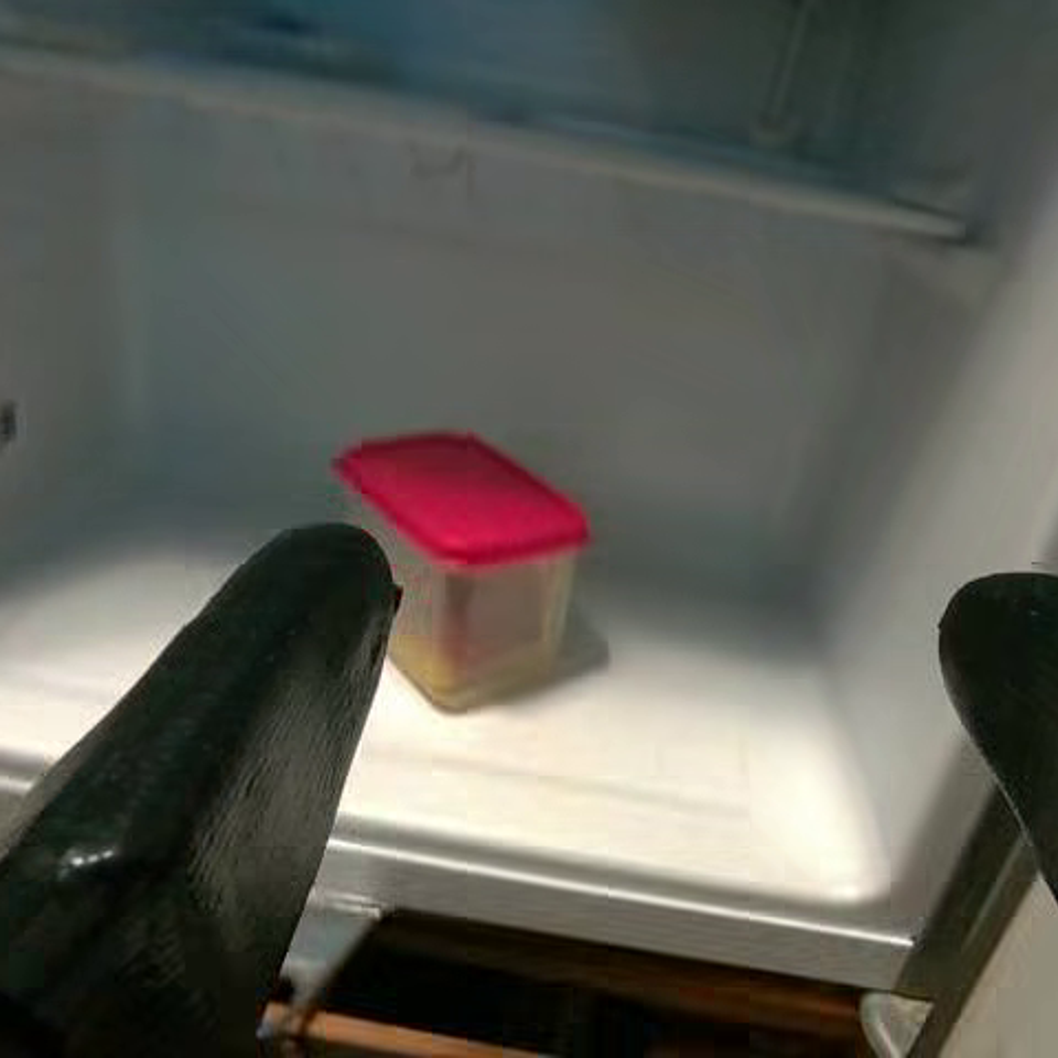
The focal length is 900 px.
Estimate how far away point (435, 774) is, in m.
0.280
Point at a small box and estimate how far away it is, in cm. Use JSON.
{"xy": [463, 565], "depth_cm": 27.4}
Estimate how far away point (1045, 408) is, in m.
0.216
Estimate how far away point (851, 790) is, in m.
0.293
